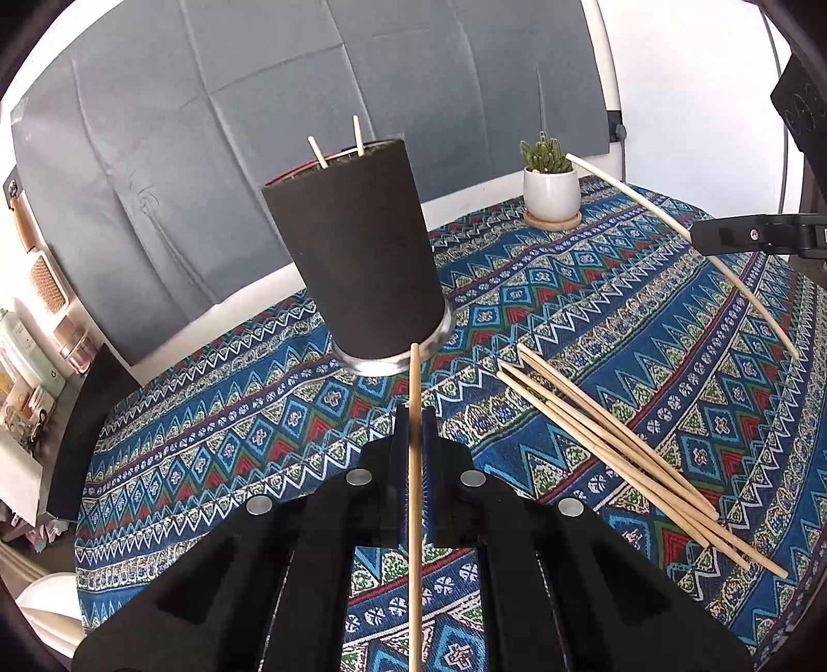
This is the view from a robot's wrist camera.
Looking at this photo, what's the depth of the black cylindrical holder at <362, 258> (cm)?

19.8 centimeters.

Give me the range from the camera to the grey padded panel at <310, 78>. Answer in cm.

32.5 centimeters.

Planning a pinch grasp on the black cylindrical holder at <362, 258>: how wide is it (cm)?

9.5 centimeters.

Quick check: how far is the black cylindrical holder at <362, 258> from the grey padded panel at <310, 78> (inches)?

14.1 inches.

